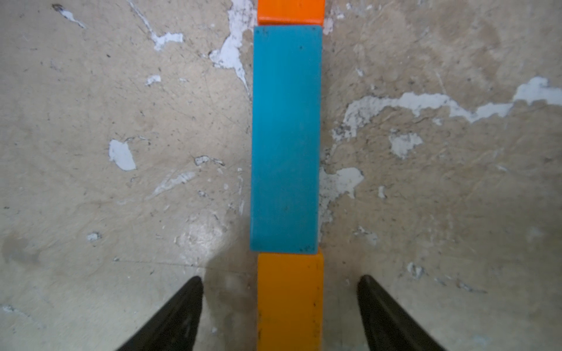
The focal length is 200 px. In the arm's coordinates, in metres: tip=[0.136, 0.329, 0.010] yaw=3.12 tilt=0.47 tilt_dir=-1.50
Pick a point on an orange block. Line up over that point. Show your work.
Orange block: at (289, 274)
Going straight down, the gripper lands at: (280, 287)
Offset right in the picture ≈ 0.004 m
Offset up in the picture ≈ 0.010 m
Picture right, in the arm's axes = (cos(yaw), sin(yaw)) = (cos(3.12), sin(3.12)) = (-1.000, 0.022)
Picture up, in the arm's axes = (-sin(yaw), cos(yaw)) = (-0.022, -1.000)
Move = offset right * picture right + offset up * picture up = 0.004 * (-1.000, 0.022) + 0.010 * (-0.022, -1.000) = (-0.004, -0.010) m
Goal = tip + move = (0.136, 0.329) + (-0.004, -0.010) = (0.132, 0.319) m
Distance to move = sqrt((-0.004)^2 + (-0.010)^2) = 0.011 m
Lined up before moving (within 0.02 m)? 0.011 < 0.02, so yes
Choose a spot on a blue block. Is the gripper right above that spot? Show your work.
Blue block: at (287, 46)
Going straight down, the gripper lands at: (280, 287)
Offset right in the picture ≈ 0.003 m
Offset up in the picture ≈ 0.101 m
Picture right, in the arm's axes = (cos(yaw), sin(yaw)) = (cos(3.12), sin(3.12)) = (-1.000, 0.022)
Picture up, in the arm's axes = (-sin(yaw), cos(yaw)) = (-0.022, -1.000)
Move = offset right * picture right + offset up * picture up = 0.003 * (-1.000, 0.022) + 0.101 * (-0.022, -1.000) = (-0.005, -0.101) m
Goal = tip + move = (0.136, 0.329) + (-0.005, -0.101) = (0.131, 0.228) m
Distance to move = sqrt((-0.005)^2 + (-0.101)^2) = 0.101 m
Lined up (within 0.02 m)? 0.101 >= 0.02, so no
